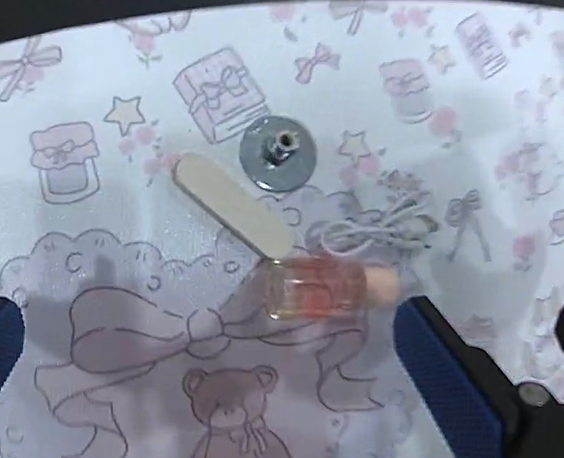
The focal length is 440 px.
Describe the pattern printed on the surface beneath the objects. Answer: The white surface is printed with pink and purple drawings, including bows, stars, jars and a teddy bear.
Find the depth of the pale cap at pixel (381, 285). Answer: around 208 millimeters
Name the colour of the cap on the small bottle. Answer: Pale peach-pink
Find out if the beige nail file at pixel (233, 215) is farther than 340 millimeters from the camera Answer: nope
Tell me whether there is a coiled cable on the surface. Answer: Yes, a thin coiled cable is lying on the surface.
Where along the depth axis is the surface at (153, 91), counting from the camera? Answer: around 196 millimeters
Find the distance between the surface at (507, 344) and the camera. Answer: around 258 millimeters
